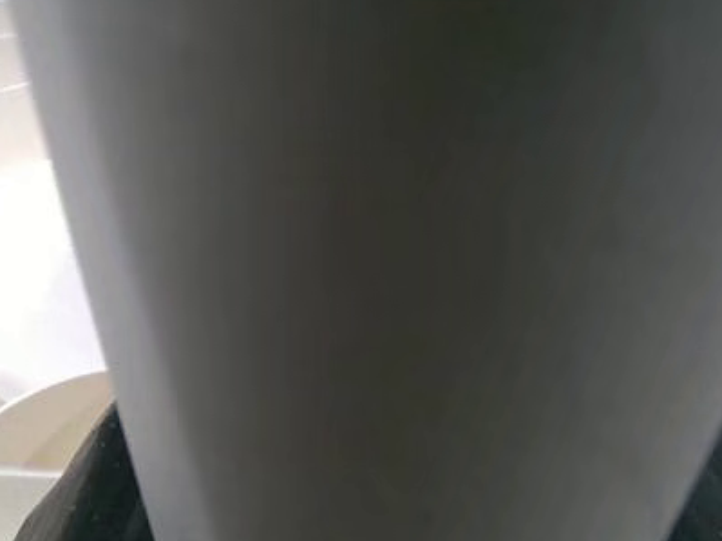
Tell me the distance from the viewpoint to the point at (129, 464). 0.064 m.
Check whether the distance from the camera to the point at (551, 257) exceeds 0.02 m. Return a boolean. True
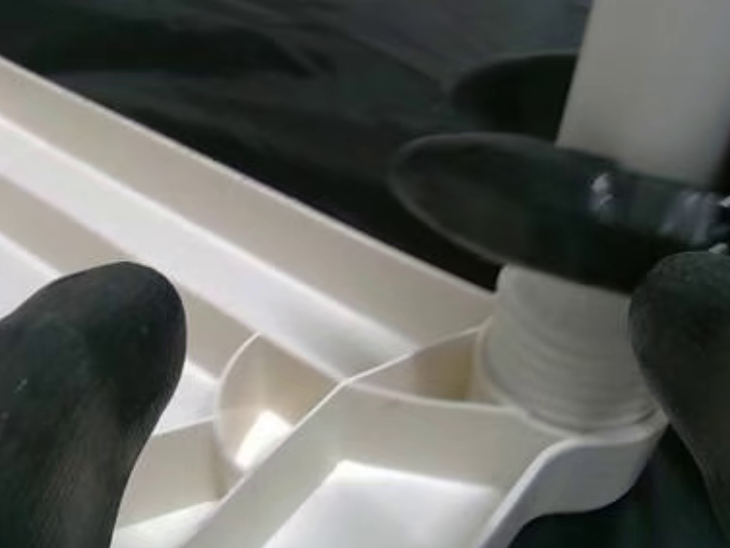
Tell me the distance from the viewpoint to the point at (28, 388). 0.064 m.
Check whether the distance from the camera to the point at (713, 485) exceeds 0.04 m. Return a boolean. True
